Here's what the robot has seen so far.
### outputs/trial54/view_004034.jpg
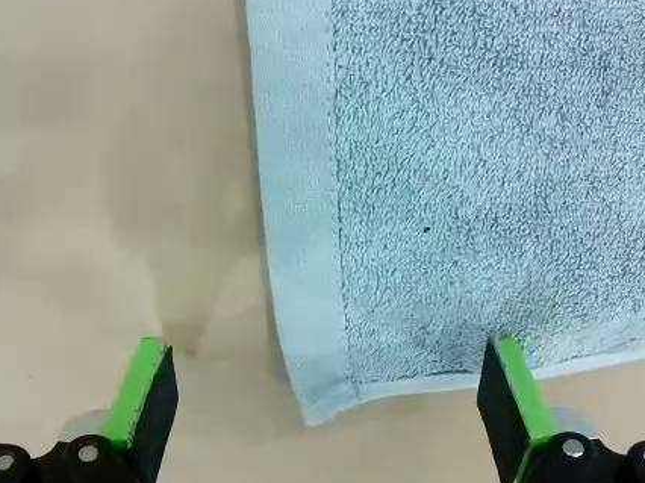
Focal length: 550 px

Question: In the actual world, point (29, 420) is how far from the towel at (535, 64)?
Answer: I'd say 194 mm.

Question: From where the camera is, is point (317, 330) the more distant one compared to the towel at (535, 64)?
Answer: Yes.

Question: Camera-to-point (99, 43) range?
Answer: About 113 mm.

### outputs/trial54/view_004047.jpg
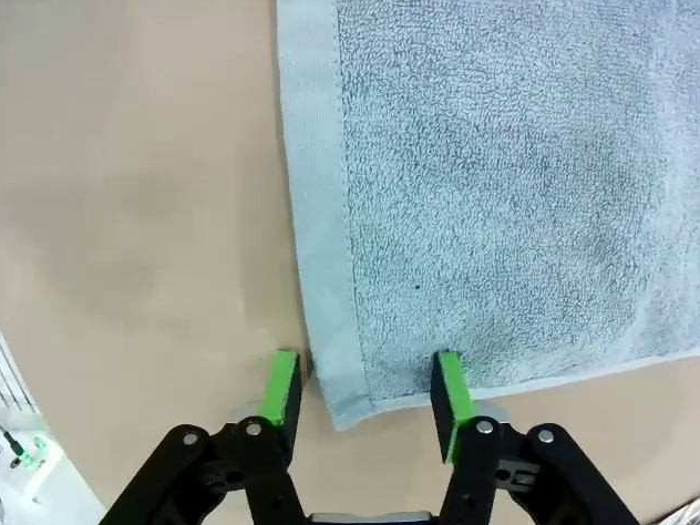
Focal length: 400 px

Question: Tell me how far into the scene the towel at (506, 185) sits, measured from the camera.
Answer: About 123 mm from the camera.

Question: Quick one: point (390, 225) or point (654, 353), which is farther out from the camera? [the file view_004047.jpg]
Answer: Point (654, 353), I'd say.

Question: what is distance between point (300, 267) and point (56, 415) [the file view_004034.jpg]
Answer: About 105 mm.

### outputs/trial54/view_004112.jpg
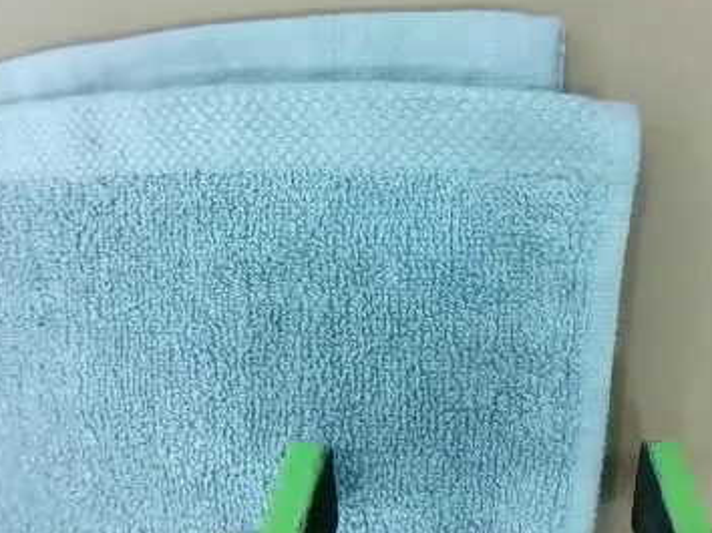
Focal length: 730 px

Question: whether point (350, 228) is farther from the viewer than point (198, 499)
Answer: No.

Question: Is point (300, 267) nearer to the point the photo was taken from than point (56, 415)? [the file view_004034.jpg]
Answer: Yes.

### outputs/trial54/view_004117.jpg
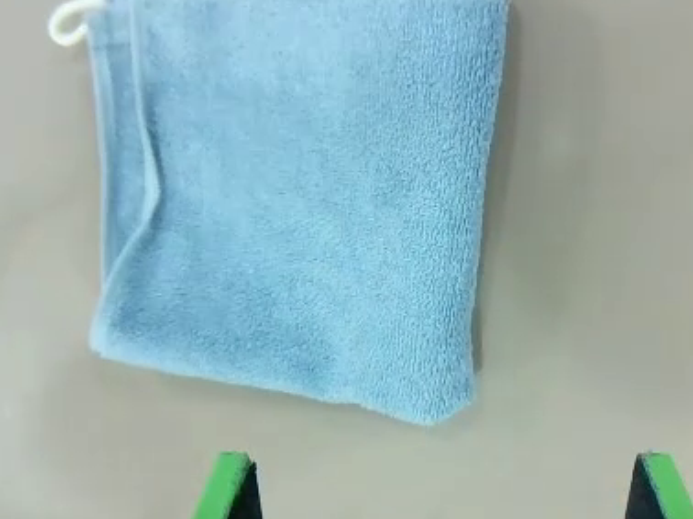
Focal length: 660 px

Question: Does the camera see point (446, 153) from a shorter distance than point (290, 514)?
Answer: Yes.

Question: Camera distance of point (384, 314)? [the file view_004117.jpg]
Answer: It's roughly 273 mm from the lens.

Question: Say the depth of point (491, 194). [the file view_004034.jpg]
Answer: Around 131 mm.

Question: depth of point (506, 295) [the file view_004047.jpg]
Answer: It's about 138 mm away.

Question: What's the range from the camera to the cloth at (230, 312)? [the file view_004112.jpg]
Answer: Approximately 161 mm.

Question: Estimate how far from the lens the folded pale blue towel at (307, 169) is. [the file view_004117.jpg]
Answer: The depth is 272 mm.

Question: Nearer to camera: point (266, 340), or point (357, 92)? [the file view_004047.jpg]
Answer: Should be point (357, 92).

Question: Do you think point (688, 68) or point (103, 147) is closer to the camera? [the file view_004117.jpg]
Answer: I'd say point (688, 68).

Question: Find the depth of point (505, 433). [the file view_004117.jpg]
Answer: 285 mm or so.

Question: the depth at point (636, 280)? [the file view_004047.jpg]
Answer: 136 mm.

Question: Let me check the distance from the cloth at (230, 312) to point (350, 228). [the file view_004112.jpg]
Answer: approx 34 mm

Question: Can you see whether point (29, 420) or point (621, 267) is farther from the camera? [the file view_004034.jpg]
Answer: I'd go with point (29, 420).

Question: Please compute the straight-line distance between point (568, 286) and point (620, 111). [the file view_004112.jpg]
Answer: Estimated: 36 mm.

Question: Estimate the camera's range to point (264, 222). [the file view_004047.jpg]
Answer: Approximately 129 mm.

